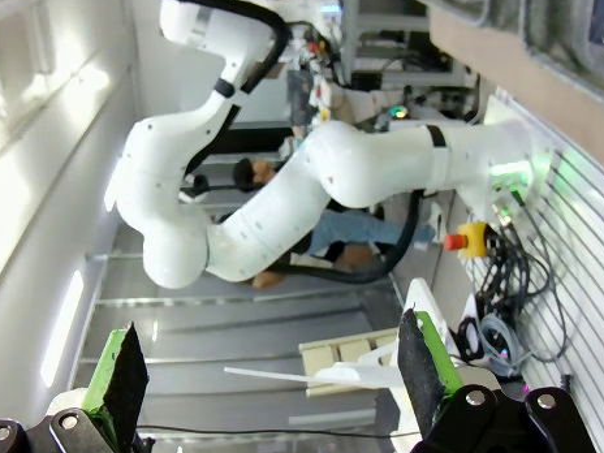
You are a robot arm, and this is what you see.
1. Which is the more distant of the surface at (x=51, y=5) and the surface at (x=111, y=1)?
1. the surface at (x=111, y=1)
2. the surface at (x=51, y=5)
1
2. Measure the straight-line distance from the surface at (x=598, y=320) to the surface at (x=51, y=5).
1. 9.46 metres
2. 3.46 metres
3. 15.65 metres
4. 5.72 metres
2
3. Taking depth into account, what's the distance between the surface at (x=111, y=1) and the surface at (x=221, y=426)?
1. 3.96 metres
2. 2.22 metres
1
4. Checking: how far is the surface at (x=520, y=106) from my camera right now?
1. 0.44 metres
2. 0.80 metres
2
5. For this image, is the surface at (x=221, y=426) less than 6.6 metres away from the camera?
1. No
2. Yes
2
